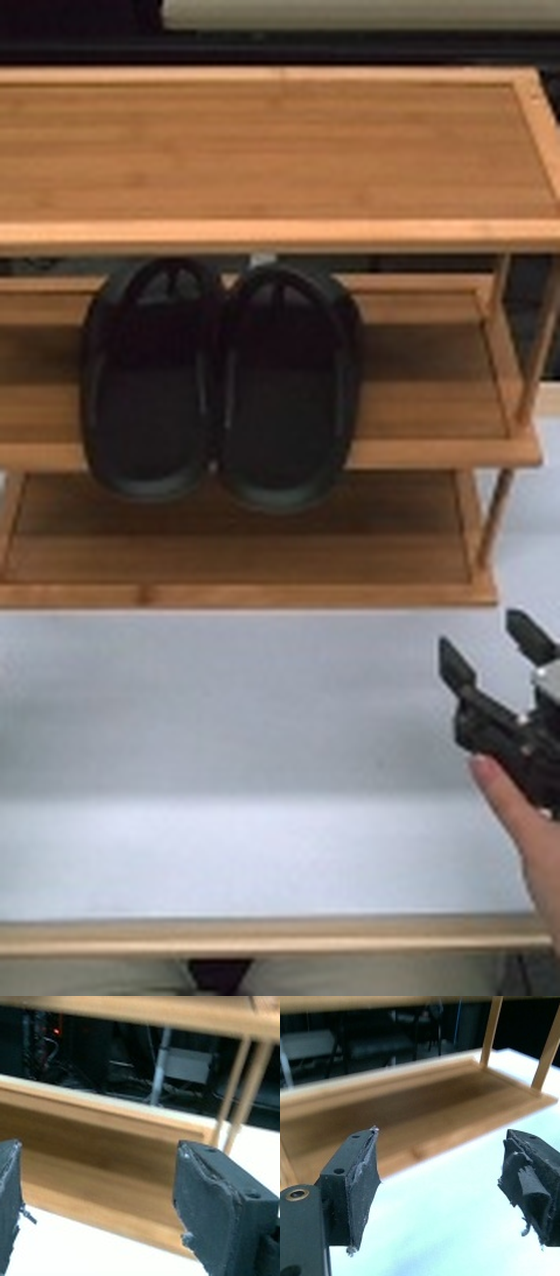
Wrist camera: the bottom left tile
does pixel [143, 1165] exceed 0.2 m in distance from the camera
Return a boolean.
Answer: true
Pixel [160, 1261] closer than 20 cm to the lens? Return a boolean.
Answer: false
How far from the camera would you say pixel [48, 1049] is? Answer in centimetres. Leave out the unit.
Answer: 194.6
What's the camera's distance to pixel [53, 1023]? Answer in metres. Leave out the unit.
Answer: 1.937
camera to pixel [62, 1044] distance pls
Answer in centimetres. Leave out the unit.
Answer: 196.2
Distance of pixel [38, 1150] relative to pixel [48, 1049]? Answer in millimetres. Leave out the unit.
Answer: 1701
